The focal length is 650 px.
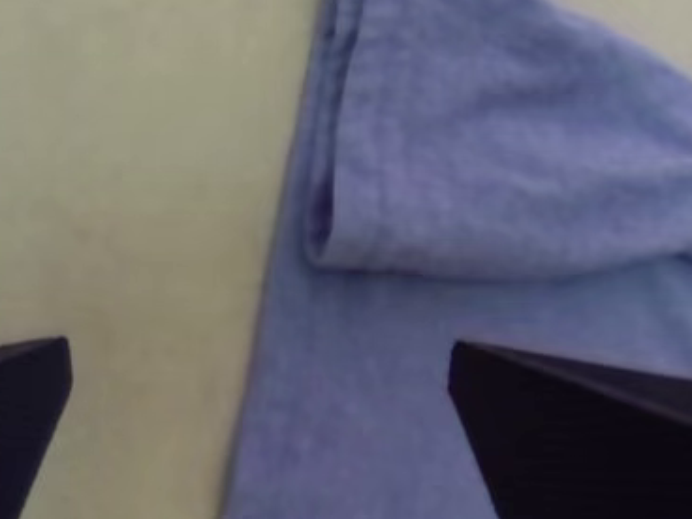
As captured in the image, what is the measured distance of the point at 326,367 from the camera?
0.648 ft

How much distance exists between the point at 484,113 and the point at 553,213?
4.6 centimetres

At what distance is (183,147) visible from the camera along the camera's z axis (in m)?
0.185

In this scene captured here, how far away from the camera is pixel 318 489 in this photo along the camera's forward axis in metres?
0.195

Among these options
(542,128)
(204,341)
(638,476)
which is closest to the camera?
(638,476)

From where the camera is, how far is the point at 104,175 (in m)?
0.175

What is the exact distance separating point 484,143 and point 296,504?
13.6 centimetres

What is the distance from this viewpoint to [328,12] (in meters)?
0.206

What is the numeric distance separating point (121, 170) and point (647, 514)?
0.160 metres

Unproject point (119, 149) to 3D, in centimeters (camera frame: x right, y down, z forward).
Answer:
(-6.5, -3.1, 17.7)

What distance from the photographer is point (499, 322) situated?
0.734ft

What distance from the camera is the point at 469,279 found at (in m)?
0.220

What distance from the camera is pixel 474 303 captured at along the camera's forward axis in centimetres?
22.0

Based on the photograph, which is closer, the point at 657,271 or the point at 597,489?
the point at 597,489

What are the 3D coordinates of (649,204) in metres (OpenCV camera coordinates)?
(0.131, -0.021, 0.257)

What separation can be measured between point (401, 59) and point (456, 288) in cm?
7.9

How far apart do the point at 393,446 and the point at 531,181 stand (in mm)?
106

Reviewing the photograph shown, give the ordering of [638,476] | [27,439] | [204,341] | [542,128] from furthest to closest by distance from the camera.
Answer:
1. [542,128]
2. [204,341]
3. [27,439]
4. [638,476]

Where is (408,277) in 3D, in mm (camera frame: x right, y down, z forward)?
(21, 6, 211)

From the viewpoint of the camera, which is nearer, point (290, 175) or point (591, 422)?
point (591, 422)

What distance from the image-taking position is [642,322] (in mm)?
252

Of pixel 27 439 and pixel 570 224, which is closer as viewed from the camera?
pixel 27 439

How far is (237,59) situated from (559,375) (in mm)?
149
